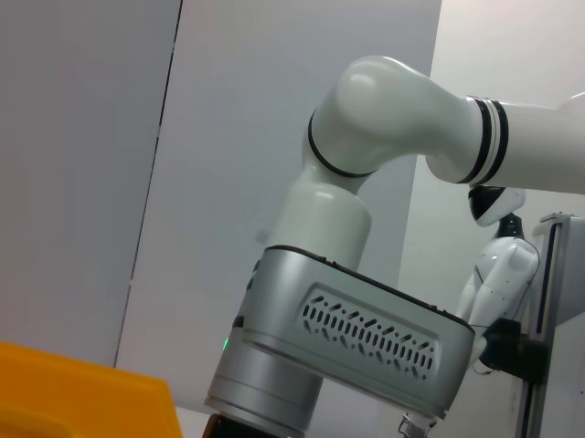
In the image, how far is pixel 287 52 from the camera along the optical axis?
0.856m

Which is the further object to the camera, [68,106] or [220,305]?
[220,305]

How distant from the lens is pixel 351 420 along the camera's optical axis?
2.575 ft

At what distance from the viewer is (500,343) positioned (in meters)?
1.921

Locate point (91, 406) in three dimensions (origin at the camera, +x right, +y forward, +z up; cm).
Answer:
(-16.4, 47.4, -15.6)

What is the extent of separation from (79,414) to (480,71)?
245.8 centimetres

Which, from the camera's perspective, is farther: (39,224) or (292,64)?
(292,64)

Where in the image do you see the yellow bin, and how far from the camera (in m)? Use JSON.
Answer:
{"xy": [82, 401], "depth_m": 0.476}

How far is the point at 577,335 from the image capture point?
6.063 ft

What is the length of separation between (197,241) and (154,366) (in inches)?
7.79

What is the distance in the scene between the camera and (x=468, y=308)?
79.05 inches

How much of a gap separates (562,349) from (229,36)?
1.570m

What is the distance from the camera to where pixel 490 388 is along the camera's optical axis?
2.275 meters

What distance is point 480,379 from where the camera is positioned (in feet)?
7.498

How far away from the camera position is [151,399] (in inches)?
18.31

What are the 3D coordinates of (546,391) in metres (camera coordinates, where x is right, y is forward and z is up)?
(0.854, 1.851, -0.559)

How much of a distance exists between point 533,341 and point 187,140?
151.2cm

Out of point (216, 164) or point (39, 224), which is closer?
point (39, 224)
